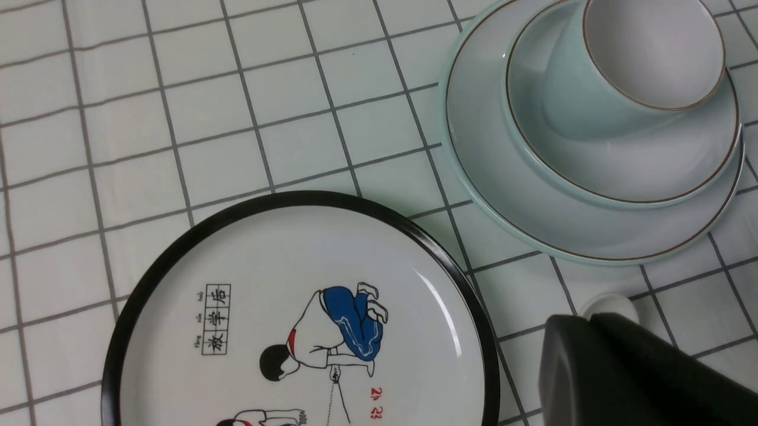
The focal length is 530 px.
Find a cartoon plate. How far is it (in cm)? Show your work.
Position in the image: (266, 255)
Edge pixels: (124, 308), (481, 308)
Size in pixels = 481 − 124 = 357 px
True size ≈ 17.6 cm
Distance from the camera = focal length × true size ÷ size in pixels = 530 × 17.6 ÷ 357 = 26.1 cm
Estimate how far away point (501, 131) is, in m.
0.314
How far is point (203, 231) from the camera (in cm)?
27.4
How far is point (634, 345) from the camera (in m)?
0.101
